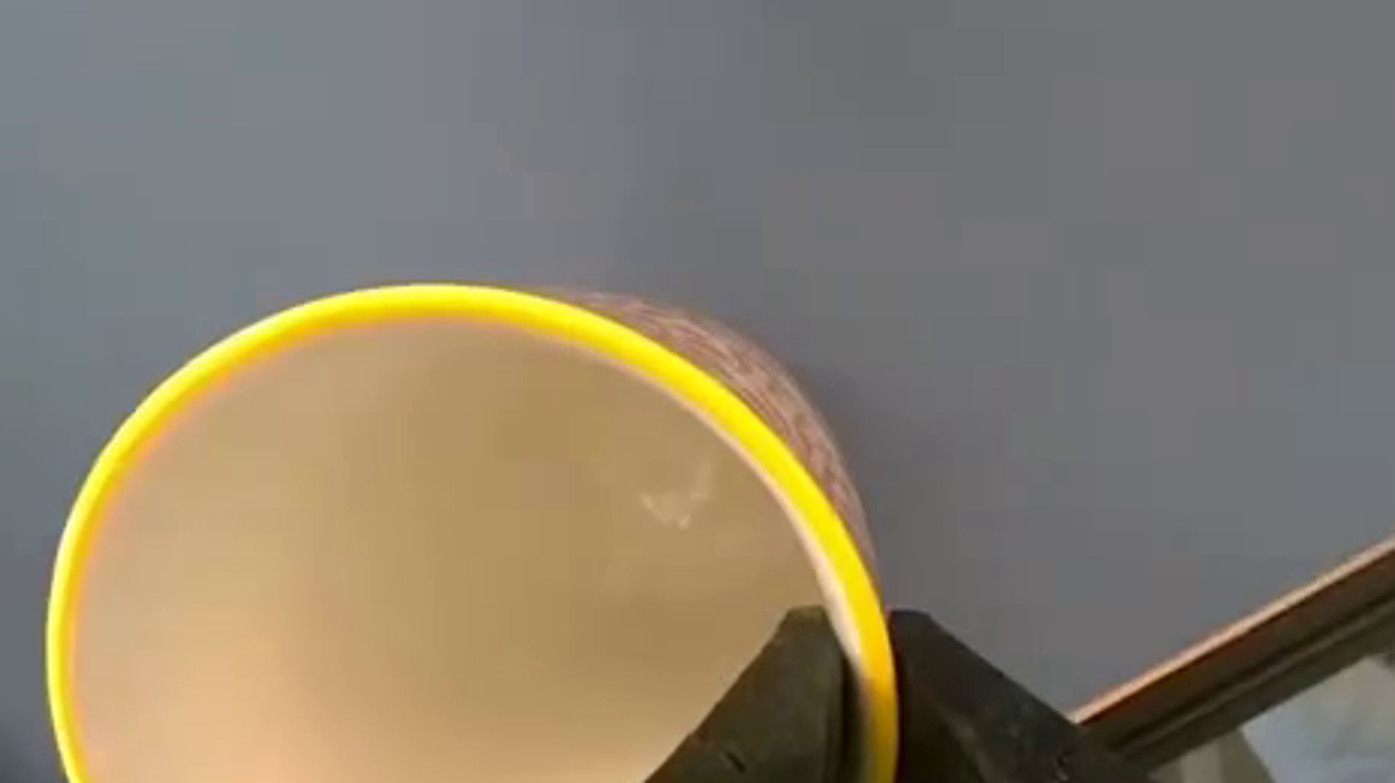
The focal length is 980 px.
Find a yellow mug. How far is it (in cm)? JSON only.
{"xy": [456, 522], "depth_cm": 13.5}
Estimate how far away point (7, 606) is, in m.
0.232
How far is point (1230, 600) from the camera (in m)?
0.213
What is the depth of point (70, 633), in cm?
10.1
